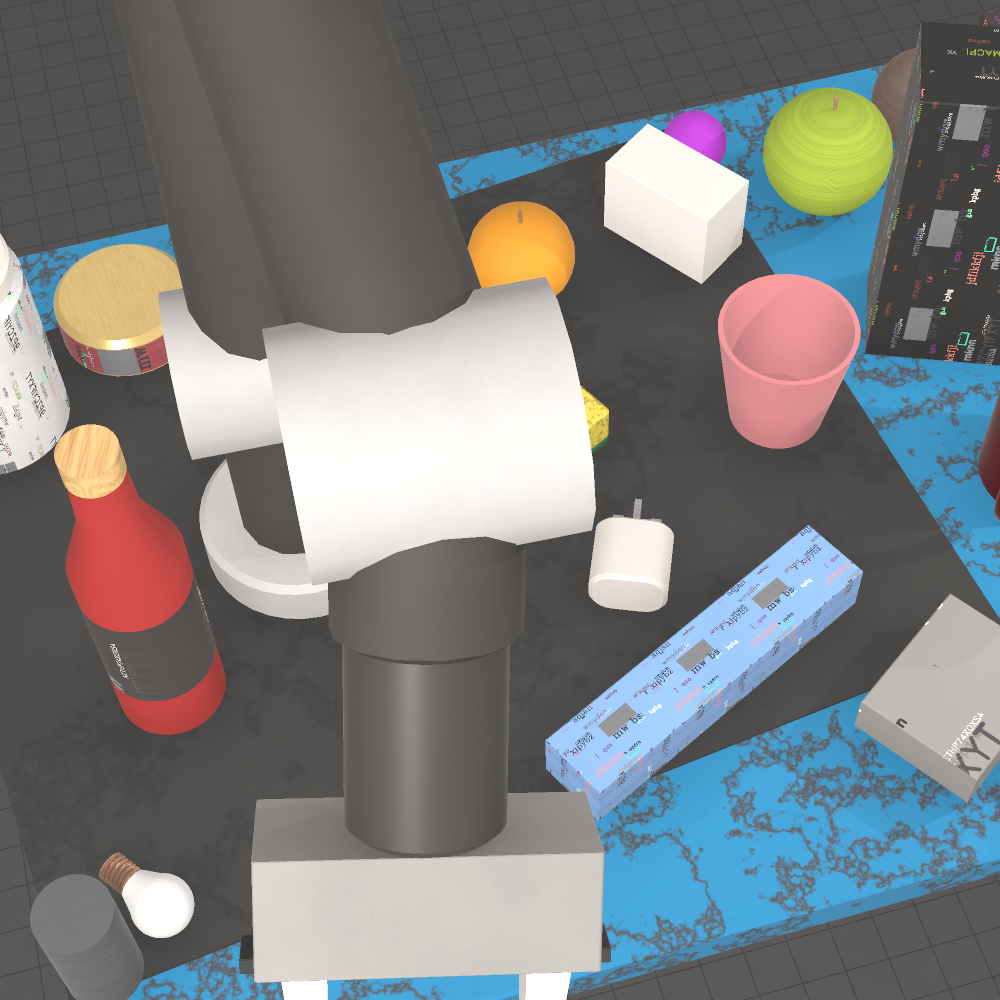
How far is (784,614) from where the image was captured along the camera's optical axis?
3.393 ft

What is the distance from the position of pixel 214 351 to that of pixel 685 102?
1511 mm

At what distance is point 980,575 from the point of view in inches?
42.90

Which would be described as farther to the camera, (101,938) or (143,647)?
(143,647)

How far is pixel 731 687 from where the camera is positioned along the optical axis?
1019 millimetres

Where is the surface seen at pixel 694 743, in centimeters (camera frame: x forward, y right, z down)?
(103.3, 10.6, 13.3)

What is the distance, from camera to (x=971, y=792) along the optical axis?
1.00 meters

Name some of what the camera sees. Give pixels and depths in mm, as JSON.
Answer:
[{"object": "bulb", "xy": [150, 896], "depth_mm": 958}, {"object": "cylinder", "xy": [87, 939], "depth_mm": 898}]

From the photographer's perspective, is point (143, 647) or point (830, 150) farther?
point (830, 150)

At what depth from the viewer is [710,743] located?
3.389ft

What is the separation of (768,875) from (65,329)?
0.54m

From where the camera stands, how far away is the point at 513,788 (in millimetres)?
1021

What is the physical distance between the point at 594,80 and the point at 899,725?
59.04 inches

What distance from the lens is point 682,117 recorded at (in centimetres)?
123.7

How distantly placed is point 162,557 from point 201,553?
0.598ft

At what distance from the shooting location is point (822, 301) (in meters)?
1.11

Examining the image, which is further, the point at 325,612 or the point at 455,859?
the point at 325,612

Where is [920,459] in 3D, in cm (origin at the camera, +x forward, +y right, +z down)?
(113.5, 25.2, -2.4)
